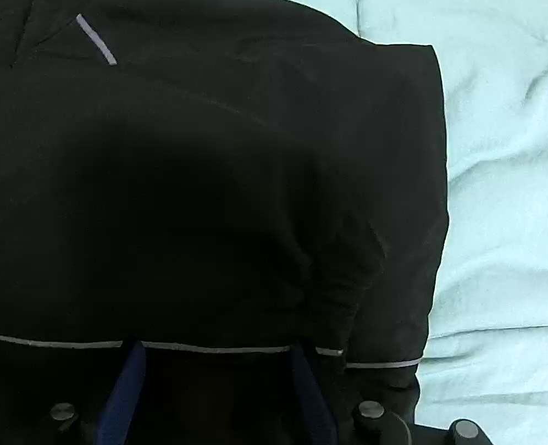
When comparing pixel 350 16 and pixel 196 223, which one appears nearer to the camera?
pixel 196 223

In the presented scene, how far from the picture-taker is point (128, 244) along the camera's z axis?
0.381 feet

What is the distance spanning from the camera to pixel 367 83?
15.5cm

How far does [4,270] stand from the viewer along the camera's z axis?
0.10 meters

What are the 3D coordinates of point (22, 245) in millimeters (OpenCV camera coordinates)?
(-97, 7, 106)

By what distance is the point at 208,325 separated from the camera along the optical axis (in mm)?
117

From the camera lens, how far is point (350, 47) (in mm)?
160

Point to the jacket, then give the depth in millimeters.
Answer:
(371, 140), 148 millimeters

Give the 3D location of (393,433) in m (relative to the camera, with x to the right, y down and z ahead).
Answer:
(0.030, 0.048, 0.066)

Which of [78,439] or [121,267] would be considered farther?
[121,267]

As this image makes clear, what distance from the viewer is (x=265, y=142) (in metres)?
0.13

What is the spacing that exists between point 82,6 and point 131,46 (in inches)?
2.12

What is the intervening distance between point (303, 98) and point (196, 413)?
13.7 cm

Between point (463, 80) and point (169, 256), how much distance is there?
0.24 m

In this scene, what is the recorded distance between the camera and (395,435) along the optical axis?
0.07 metres

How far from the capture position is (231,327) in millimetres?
118

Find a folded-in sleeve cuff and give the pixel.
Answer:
(383,364)

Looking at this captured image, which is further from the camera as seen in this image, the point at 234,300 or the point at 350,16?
the point at 350,16

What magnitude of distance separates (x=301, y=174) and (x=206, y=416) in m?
0.10
